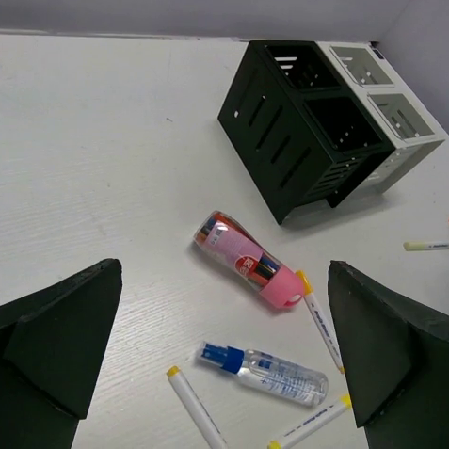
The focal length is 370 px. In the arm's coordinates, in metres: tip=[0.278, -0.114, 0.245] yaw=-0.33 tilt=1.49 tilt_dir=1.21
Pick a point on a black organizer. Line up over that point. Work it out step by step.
Black organizer: at (306, 140)
Spot straight below the gripper: (137, 382)
Error right in the picture ≈ 0.126 m
Error up in the picture ≈ 0.233 m
Picture right, in the arm's axes = (cos(yaw), sin(yaw)) = (cos(-0.33), sin(-0.33)) = (0.946, -0.324)
Picture up, in the arm's axes = (-sin(yaw), cos(yaw)) = (0.324, 0.946)
Move = error right × picture right + error up × picture up = 0.126 × (0.946, -0.324) + 0.233 × (0.324, 0.946) = (0.195, 0.180) m
Target = tip + move = (0.278, -0.114) + (0.195, 0.180) = (0.473, 0.066) m
Distance to move = √(0.195² + 0.180²) = 0.265 m
Already lined up (within 0.02 m)? 0.265 ≥ 0.02, so no
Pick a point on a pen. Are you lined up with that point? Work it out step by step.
Pen: at (319, 312)
Spot straight below the gripper: (137, 382)
Error right in the picture ≈ 0.196 m
Error up in the picture ≈ 0.092 m
Picture right, in the arm's axes = (cos(yaw), sin(yaw)) = (cos(-0.33), sin(-0.33)) = (0.946, -0.324)
Picture up, in the arm's axes = (-sin(yaw), cos(yaw)) = (0.324, 0.946)
Move = error right × picture right + error up × picture up = 0.196 × (0.946, -0.324) + 0.092 × (0.324, 0.946) = (0.215, 0.024) m
Target = tip + move = (0.278, -0.114) + (0.215, 0.024) = (0.493, -0.090) m
Distance to move = √(0.215² + 0.024²) = 0.216 m
Lined up (within 0.02 m)? 0.216 ≥ 0.02, so no
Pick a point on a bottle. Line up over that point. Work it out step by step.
Bottle: at (260, 371)
Spot straight below the gripper: (137, 382)
Error right in the picture ≈ 0.113 m
Error up in the picture ≈ 0.016 m
Picture right, in the arm's axes = (cos(yaw), sin(yaw)) = (cos(-0.33), sin(-0.33)) = (0.946, -0.324)
Picture up, in the arm's axes = (-sin(yaw), cos(yaw)) = (0.324, 0.946)
Move = error right × picture right + error up × picture up = 0.113 × (0.946, -0.324) + 0.016 × (0.324, 0.946) = (0.112, -0.021) m
Target = tip + move = (0.278, -0.114) + (0.112, -0.021) = (0.390, -0.135) m
Distance to move = √(0.112² + (-0.021)²) = 0.114 m
Already lined up (within 0.02 m)? 0.114 ≥ 0.02, so no
